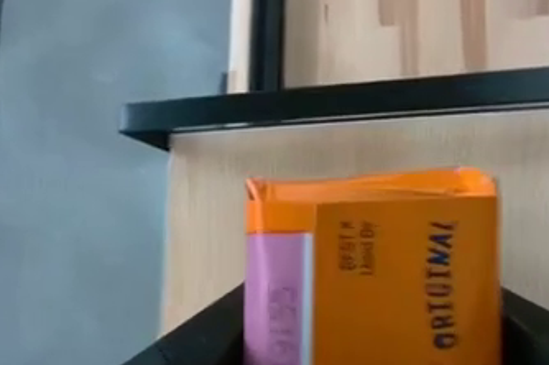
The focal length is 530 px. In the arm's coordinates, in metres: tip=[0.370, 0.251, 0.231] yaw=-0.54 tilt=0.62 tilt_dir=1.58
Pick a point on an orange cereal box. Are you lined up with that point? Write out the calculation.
Orange cereal box: pixel (372, 341)
Spot straight below the gripper: (374, 304)
Error right in the picture ≈ 0.008 m
Error up in the picture ≈ -0.005 m
Picture right, in the arm's axes = (cos(yaw), sin(yaw)) = (cos(-0.54), sin(-0.54)) = (0.858, -0.514)
Picture up, in the arm's axes = (-sin(yaw), cos(yaw)) = (0.514, 0.858)
Move = error right × picture right + error up × picture up = 0.008 × (0.858, -0.514) + (-0.005) × (0.514, 0.858) = (0.004, -0.008) m
Goal = tip + move = (0.370, 0.251) + (0.004, -0.008) = (0.374, 0.243) m
Distance to move = √(0.004² + (-0.008)²) = 0.009 m
Lined up (within 0.02 m)? 0.009 < 0.02, so yes
